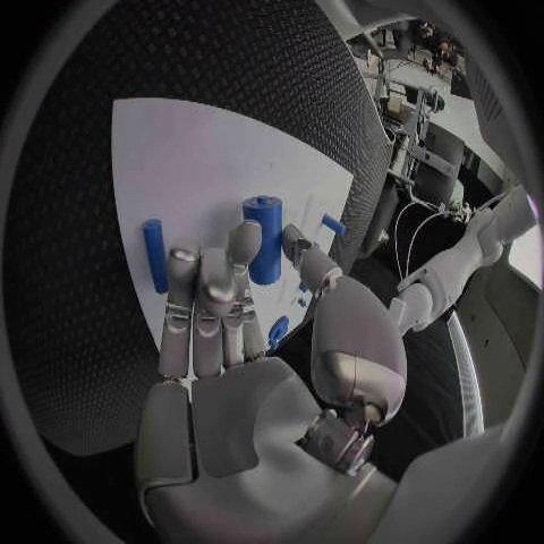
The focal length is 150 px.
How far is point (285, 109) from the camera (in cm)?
12.4
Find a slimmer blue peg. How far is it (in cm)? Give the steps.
Location: (154, 255)
Edge pixels: (151, 220), (160, 293)
Apparent size = √((160 - 151)² + (293 - 220)²) = 74 px
Actual size ≈ 4.9 cm
Distance = focal length · actual size / apparent size = 150 · 4.9 / 74 = 9.9 cm
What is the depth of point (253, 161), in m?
0.13
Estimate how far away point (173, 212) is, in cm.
10.5
